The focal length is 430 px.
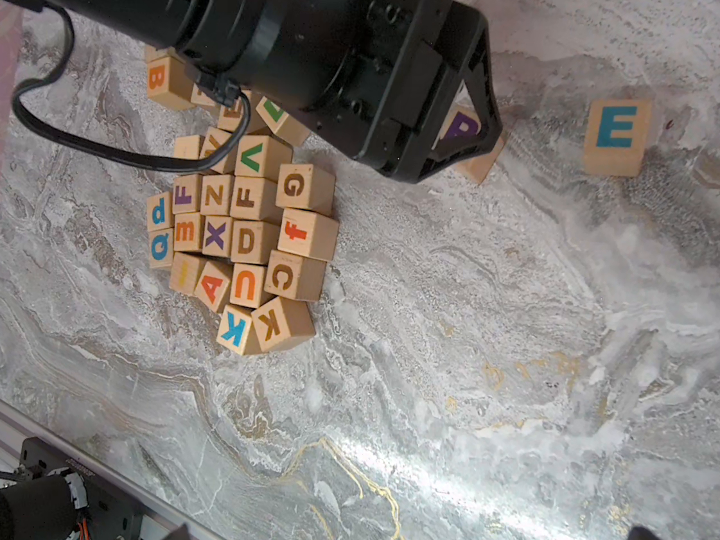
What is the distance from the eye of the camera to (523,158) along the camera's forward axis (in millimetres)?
273

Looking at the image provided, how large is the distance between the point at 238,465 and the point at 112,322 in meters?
0.206

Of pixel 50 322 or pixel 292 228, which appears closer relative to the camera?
pixel 292 228

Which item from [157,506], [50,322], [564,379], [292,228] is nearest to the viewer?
[564,379]

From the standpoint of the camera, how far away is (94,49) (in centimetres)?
52.1

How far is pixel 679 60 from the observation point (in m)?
0.235

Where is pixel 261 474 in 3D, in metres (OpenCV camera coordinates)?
(-0.079, 0.157, 0.351)

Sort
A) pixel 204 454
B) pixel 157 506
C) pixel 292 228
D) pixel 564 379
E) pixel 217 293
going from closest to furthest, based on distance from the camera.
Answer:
pixel 564 379
pixel 292 228
pixel 217 293
pixel 204 454
pixel 157 506

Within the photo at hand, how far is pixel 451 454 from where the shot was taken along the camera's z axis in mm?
274

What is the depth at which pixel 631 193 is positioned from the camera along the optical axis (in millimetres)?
239

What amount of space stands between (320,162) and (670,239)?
24.5 cm

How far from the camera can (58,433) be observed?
1.629 feet

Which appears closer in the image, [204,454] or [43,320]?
[204,454]

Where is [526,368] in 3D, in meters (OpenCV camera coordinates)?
(0.104, 0.057, 0.256)

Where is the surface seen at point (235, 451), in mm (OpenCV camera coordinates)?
(-104, 144, 367)

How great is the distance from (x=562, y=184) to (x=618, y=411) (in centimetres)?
12.9

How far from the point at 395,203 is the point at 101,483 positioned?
1.299 ft

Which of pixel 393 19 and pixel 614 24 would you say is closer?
pixel 393 19

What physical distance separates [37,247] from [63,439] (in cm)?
20.9

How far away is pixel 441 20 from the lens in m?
0.168

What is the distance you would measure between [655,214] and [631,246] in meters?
0.020

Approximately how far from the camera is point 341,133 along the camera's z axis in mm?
185

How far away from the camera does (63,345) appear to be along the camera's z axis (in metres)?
0.505
